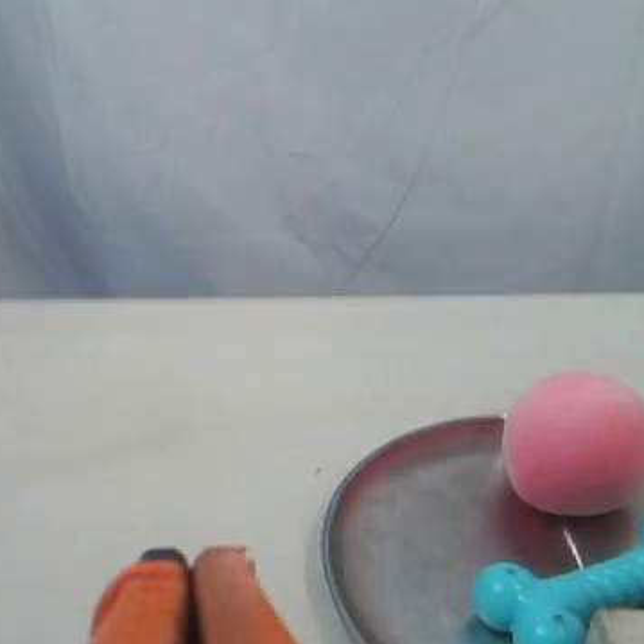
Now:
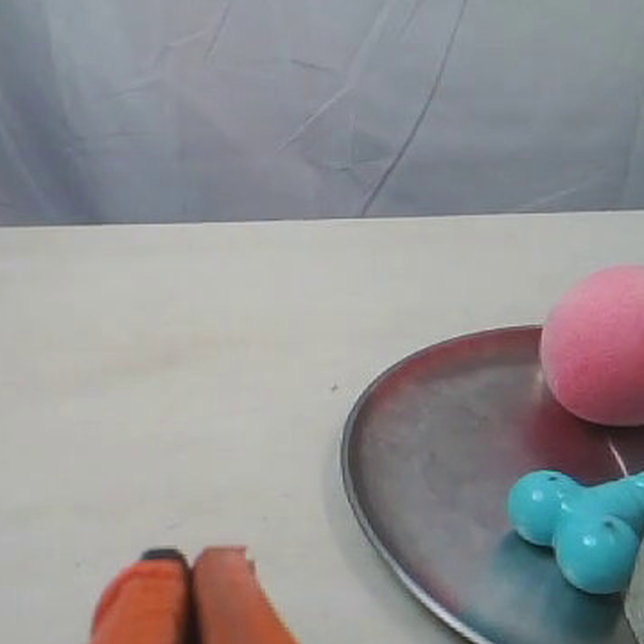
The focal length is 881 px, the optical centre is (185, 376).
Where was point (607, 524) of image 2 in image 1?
[558, 617]
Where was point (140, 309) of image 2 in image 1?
[140, 388]
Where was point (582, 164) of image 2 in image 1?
[555, 246]
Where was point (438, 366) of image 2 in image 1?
[413, 454]
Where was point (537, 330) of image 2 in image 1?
[501, 426]
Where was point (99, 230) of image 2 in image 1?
[101, 307]
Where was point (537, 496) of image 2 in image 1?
[497, 586]
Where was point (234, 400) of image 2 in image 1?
[225, 482]
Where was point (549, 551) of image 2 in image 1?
[508, 637]
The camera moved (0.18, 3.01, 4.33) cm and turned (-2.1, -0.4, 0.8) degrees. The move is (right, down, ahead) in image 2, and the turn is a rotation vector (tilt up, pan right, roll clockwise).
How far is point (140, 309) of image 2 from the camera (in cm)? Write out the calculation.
Same point in image 1: (140, 388)
Lens distortion: small
With the camera's turn undone = (140, 388) rotated by (2.1, 0.4, -0.8) degrees = (146, 356)
Parallax in y = 356 - 309 = 47 px
Pixels from centre = 356 - 376 = -20 px
Depth = (focal length × move down - pixels from centre × move ahead) / parallax = (881 × 3.01 - (-20) × 4.33) / 47 = (2651.81 - (-86.6)) / 47 = 2738.41 / 47 = 58.3 cm
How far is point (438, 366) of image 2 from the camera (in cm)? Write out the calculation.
Same point in image 1: (413, 454)
Lens distortion: small
With the camera's turn undone = (413, 454) rotated by (2.1, 0.4, -0.8) degrees = (420, 418)
Parallax in y = 418 - 366 = 52 px
Pixels from centre = 418 - 376 = 42 px
Depth = (focal length × move down - pixels from centre × move ahead) / parallax = (881 × 3.01 - 42 × 4.33) / 52 = (2651.81 - 181.86) / 52 = 2469.95 / 52 = 47.5 cm
